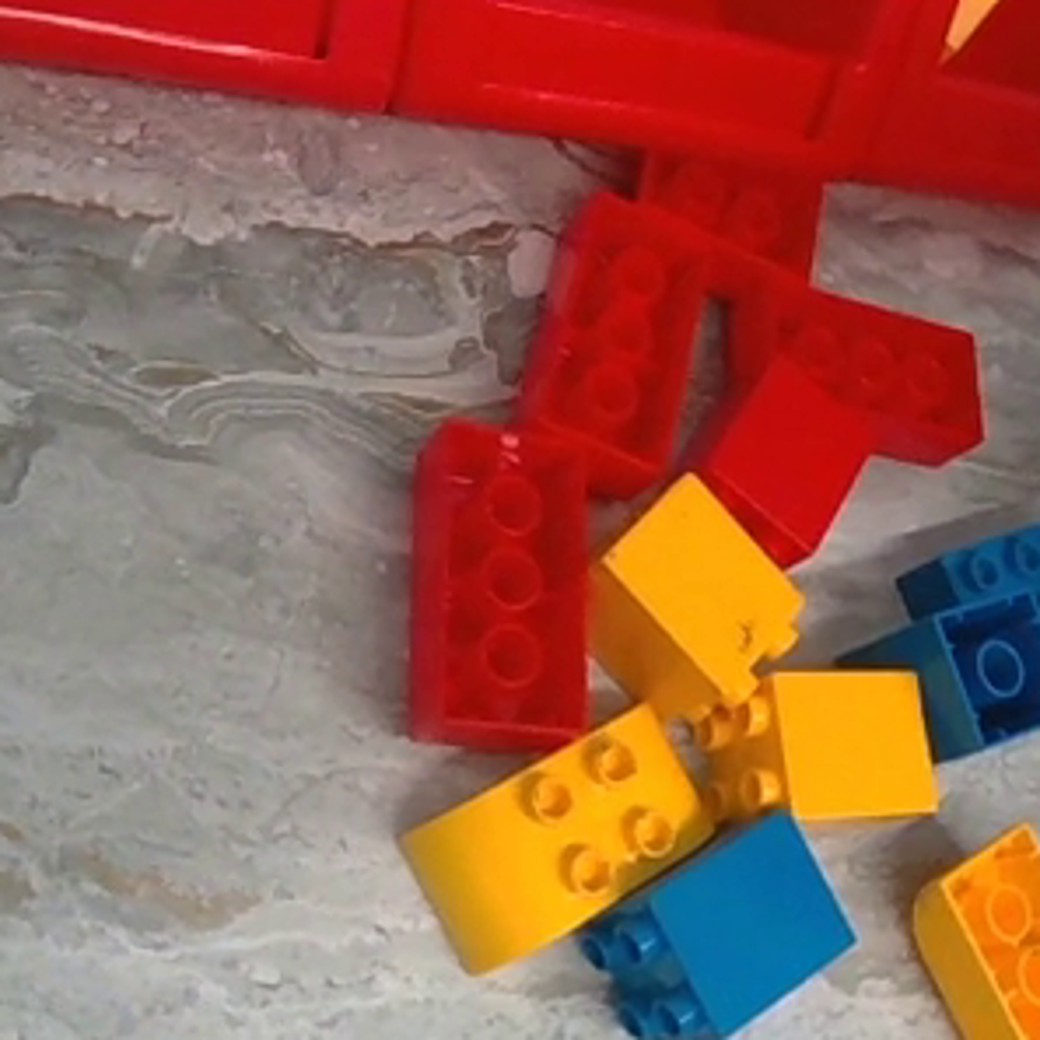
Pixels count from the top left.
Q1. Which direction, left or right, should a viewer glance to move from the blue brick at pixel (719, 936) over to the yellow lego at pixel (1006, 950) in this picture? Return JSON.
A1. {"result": "right"}

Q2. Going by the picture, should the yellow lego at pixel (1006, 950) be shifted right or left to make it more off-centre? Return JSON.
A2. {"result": "right"}

